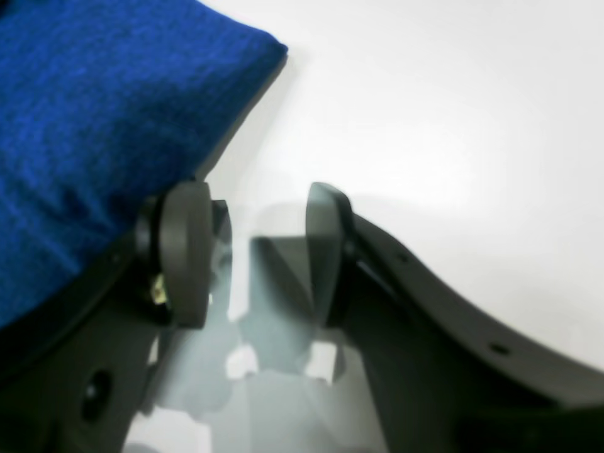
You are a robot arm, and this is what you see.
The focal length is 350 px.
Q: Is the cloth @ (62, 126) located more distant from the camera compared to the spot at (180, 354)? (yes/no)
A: No
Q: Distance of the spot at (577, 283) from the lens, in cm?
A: It's 11.3 cm away.
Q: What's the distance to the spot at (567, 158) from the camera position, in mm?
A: Close to 113 mm.
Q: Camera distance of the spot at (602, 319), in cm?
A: I'd estimate 11.3 cm.
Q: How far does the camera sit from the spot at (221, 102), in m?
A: Somewhere near 0.119 m.
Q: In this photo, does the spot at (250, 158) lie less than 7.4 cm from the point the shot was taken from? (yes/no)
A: No
